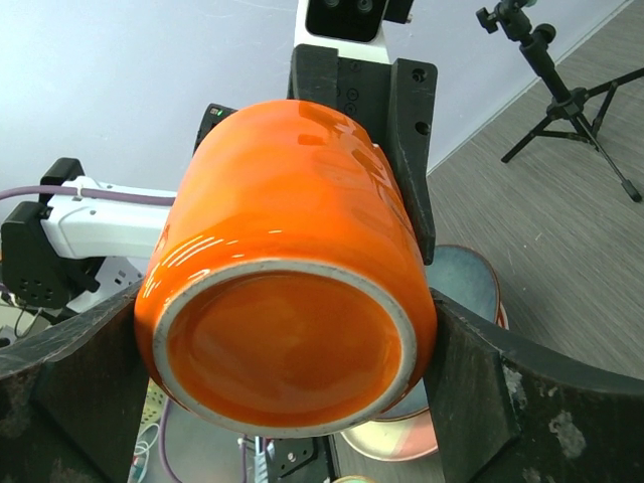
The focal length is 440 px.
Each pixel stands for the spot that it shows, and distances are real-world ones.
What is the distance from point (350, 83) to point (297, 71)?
0.034m

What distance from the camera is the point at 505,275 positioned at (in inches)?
19.81

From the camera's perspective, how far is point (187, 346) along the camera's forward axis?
112 millimetres

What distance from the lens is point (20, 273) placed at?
37.7 centimetres

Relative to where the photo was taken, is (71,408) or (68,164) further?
(68,164)

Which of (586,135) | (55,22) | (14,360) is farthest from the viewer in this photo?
(55,22)

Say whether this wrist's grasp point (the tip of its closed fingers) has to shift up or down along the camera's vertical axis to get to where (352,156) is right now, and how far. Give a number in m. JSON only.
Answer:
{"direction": "up", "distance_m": 0.043}

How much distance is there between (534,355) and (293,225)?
0.056 metres

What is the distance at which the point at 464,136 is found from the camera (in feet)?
2.340

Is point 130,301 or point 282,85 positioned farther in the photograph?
point 282,85

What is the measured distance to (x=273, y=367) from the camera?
0.391ft

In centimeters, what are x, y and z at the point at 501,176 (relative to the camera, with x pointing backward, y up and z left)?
(-59.9, 8.7, -24.1)

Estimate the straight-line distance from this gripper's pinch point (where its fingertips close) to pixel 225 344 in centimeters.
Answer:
3.9

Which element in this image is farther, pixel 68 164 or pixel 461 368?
pixel 68 164

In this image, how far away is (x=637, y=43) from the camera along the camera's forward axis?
56.4cm

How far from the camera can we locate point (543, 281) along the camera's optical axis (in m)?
0.466

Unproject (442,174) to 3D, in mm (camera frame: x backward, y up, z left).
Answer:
(-692, 105, -187)

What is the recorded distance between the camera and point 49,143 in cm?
67.5

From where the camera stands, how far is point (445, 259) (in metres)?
0.497

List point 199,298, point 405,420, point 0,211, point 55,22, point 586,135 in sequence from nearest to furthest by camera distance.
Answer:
1. point 199,298
2. point 405,420
3. point 586,135
4. point 55,22
5. point 0,211

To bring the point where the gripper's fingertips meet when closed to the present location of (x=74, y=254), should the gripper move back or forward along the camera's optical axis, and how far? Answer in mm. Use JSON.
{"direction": "forward", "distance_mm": 223}

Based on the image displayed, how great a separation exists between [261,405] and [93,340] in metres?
0.053

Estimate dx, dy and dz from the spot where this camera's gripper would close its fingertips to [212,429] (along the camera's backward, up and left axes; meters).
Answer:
(-0.578, -0.302, 0.175)

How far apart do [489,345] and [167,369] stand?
0.078 m

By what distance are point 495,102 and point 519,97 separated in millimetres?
44

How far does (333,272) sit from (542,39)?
18.22 inches

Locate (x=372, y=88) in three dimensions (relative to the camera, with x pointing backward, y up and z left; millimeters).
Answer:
(-230, 81, -26)
